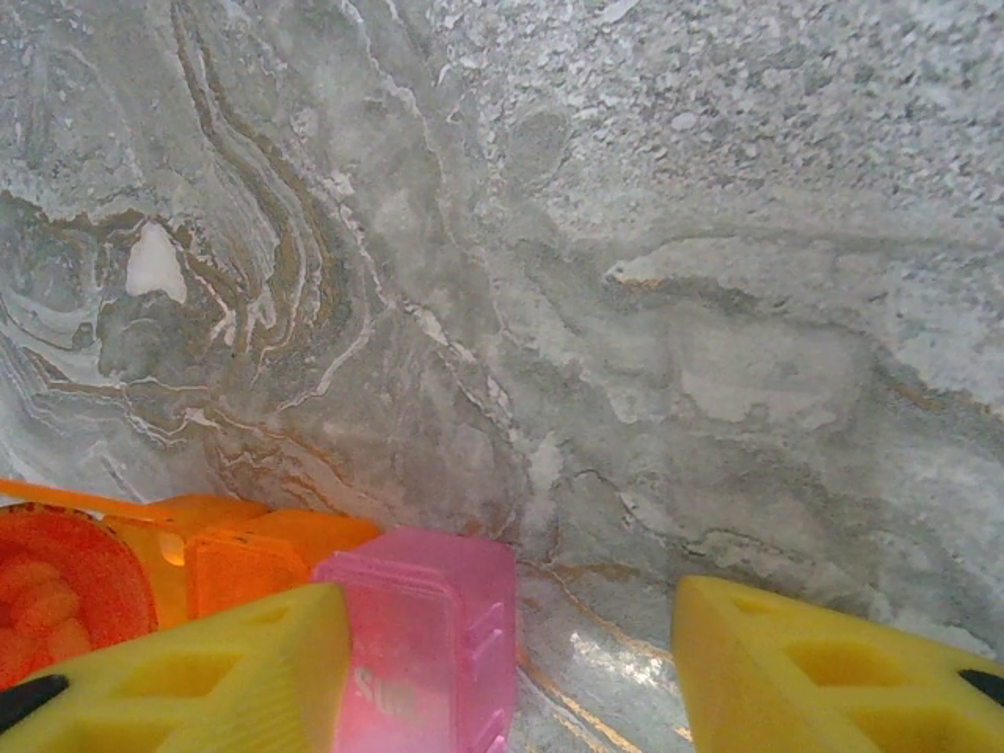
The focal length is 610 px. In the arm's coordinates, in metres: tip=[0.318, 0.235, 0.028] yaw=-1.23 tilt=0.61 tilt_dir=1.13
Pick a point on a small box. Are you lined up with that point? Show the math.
Small box: at (424, 643)
Going straight down, the gripper lands at: (511, 609)
Error right in the image ≈ -0.010 m
Error up in the image ≈ -0.003 m
Image right, in the arm's axes = (cos(yaw), sin(yaw)) = (cos(-1.23), sin(-1.23)) = (0.334, -0.942)
Image up, in the arm's axes = (-sin(yaw), cos(yaw)) = (0.942, 0.334)
Move = error right × image right + error up × image up = -0.010 × (0.334, -0.942) + (-0.003) × (0.942, 0.334) = (-0.006, 0.008) m
New position = tip + move = (0.318, 0.235) + (-0.006, 0.008) = (0.312, 0.243) m
Distance to move = √((-0.006)² + 0.008²) = 0.010 m
Lined up (within 0.02 m)? 0.010 < 0.02, so yes
